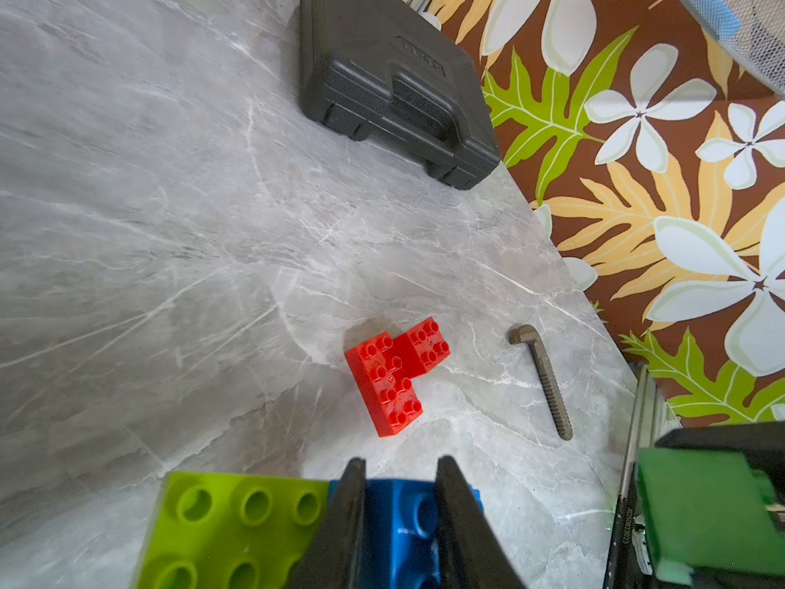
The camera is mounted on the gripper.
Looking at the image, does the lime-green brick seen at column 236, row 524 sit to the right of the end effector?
No.
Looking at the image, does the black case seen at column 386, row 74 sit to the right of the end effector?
No.
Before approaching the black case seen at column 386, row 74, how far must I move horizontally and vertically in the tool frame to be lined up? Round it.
Left: 0.01 m, up: 0.12 m.
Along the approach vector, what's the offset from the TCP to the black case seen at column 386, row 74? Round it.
0.29 m.
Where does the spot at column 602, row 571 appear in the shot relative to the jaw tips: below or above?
Below.
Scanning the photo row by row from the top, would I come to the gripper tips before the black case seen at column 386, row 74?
No.
